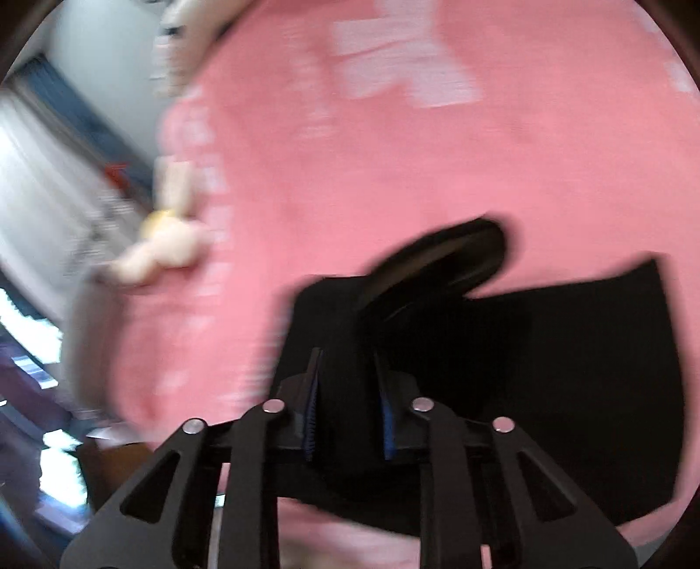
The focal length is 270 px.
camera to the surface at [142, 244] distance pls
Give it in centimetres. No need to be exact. Maybe 66 cm.
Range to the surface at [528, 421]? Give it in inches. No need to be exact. Somewhere near 5 in.
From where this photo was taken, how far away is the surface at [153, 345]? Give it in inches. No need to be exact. The camera is 23 in from the surface at [153, 345].
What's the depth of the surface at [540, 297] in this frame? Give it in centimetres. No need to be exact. Approximately 16 cm.
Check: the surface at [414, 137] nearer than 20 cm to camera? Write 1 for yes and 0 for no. 0
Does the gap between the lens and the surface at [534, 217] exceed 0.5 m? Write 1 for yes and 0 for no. 0
